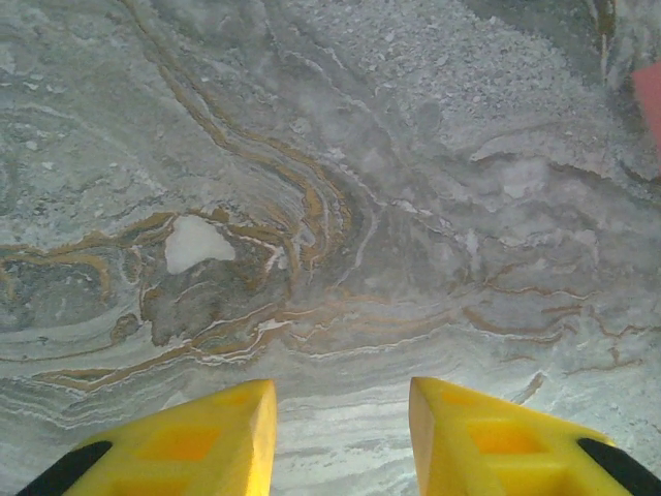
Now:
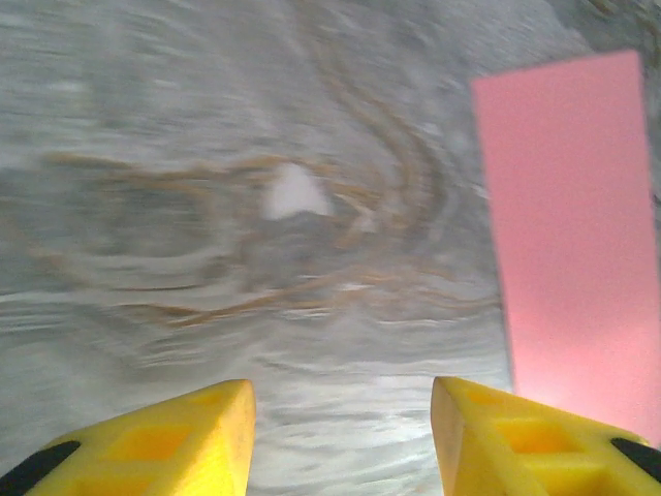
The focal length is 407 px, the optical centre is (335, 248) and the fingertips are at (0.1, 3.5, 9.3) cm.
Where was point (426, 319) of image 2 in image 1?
[363, 347]
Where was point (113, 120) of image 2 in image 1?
out of view
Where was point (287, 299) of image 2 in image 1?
[204, 346]
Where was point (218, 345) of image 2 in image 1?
[139, 399]
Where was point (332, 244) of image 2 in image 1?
[242, 286]
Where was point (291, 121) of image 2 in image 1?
[180, 175]
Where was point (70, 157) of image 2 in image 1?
out of view
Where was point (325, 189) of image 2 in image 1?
[227, 234]
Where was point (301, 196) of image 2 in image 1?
[202, 245]
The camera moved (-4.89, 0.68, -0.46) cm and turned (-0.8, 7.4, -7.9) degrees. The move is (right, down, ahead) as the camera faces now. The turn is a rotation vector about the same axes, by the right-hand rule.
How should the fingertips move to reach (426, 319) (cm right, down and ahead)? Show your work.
Match in image 1: (363, 347)
Lens distortion: small
Corrected for the turn = (363, 347) rotated by (0.8, -7.4, 7.9) degrees = (297, 340)
Shift in x = 297 - 426 = -129 px
Pixels from centre = 297 - 335 = -38 px
Depth = (focal length × move right - pixels from centre × move ahead) / shift = (407 × (-4.89) - (-38) × (-0.46)) / (-129) = (-1990.23 - 17.48) / (-129) = -2007.71 / (-129) = 15.6 cm
Right of the camera = (x - centre x) × depth / focal length = (426 - 335) × 15.6 / 407 = 3.5 cm
Down from the camera = (y - centre y) × depth / focal length = (319 - 248) × 15.6 / 407 = 2.7 cm
Offset = (right, down, depth) - fingertips = (3.5, 2.7, 15.6) - (0.1, 3.5, 9.3) = (3.4, -0.8, 6.3) cm
If I closed now, would that point be between the fingertips? no
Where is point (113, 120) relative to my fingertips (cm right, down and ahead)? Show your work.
Match in image 1: out of view, so can't triangulate
Depth by eye ≈ 10.7 cm
Right of the camera = (x - centre x) × depth / focal length = (113 - 335) × 10.7 / 407 = -5.8 cm
Down from the camera = (y - centre y) × depth / focal length = (120 - 248) × 10.7 / 407 = -3.4 cm
Offset = (right, down, depth) - fingertips = (-5.8, -3.4, 10.7) - (0.1, 3.5, 9.3) = (-5.9, -6.9, 1.4) cm
If I closed now, would that point be between the fingertips? no
